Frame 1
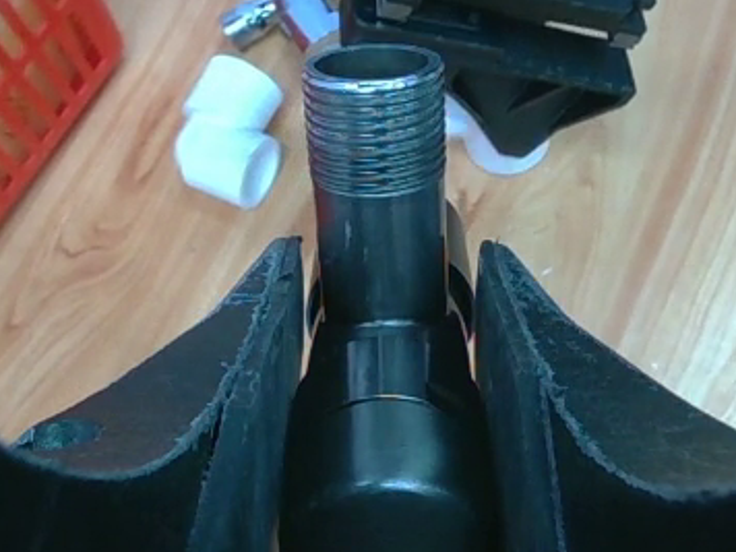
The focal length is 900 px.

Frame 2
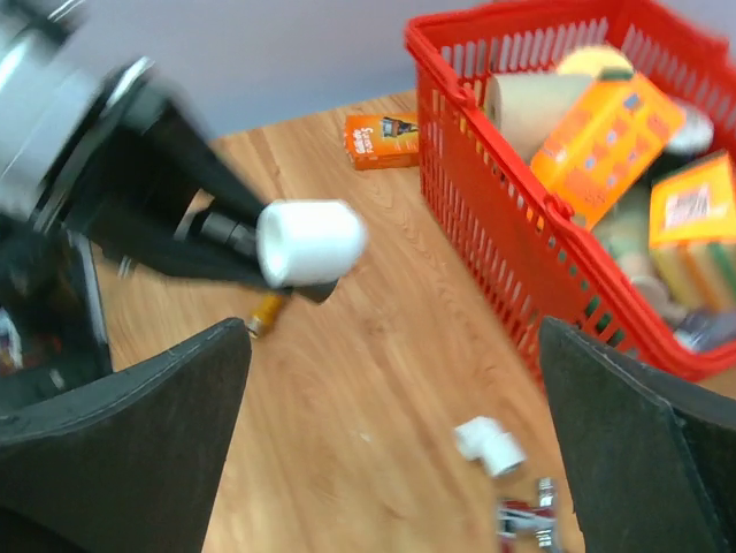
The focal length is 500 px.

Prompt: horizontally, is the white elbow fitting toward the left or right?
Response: Right.

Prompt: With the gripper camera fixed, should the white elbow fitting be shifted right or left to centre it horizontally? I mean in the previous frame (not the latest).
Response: Right.

